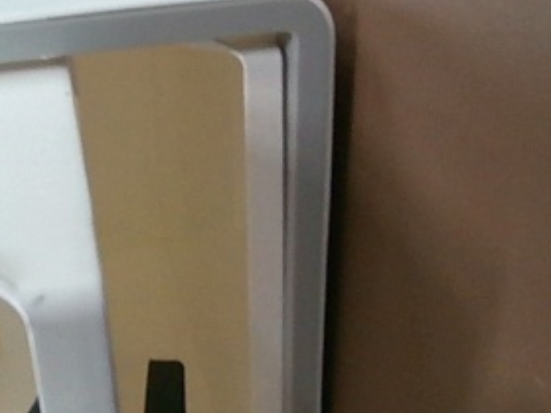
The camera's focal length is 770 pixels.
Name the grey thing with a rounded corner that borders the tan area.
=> A frame or rim
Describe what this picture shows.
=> A close-up of a grey, round-cornered frame around a tan area, with a whitish piece on the left, a small dark shape at the bottom and a plain brown surface on the right.
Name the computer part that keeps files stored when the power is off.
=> The storage drive
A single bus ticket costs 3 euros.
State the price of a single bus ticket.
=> A single bus ticket costs 3 euros.
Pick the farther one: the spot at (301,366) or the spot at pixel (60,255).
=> spot at (301,366)
